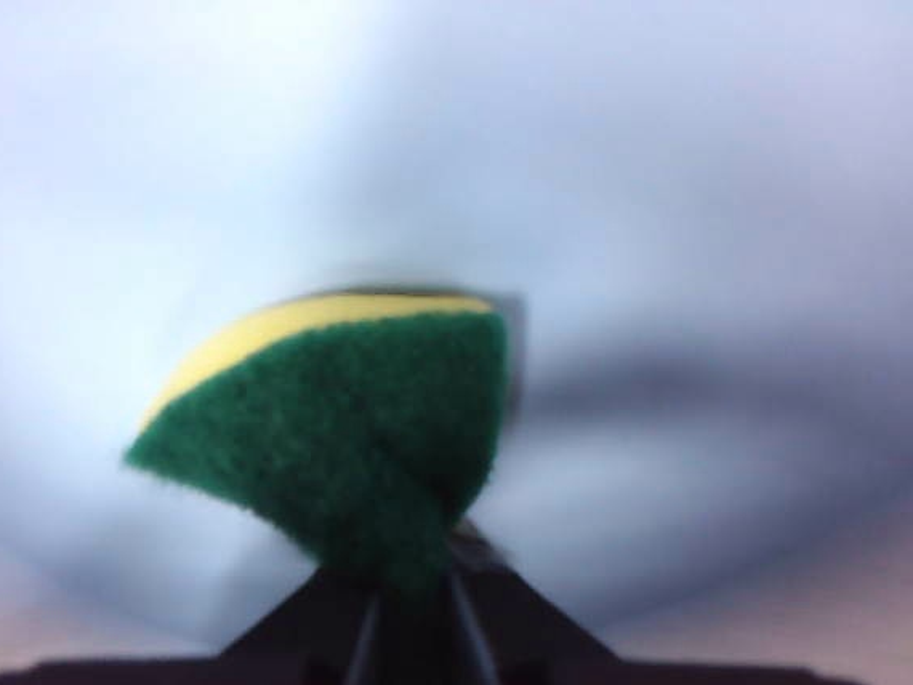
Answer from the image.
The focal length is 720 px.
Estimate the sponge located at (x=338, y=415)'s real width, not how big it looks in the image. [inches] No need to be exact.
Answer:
2
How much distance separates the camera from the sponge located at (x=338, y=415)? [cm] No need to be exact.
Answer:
11
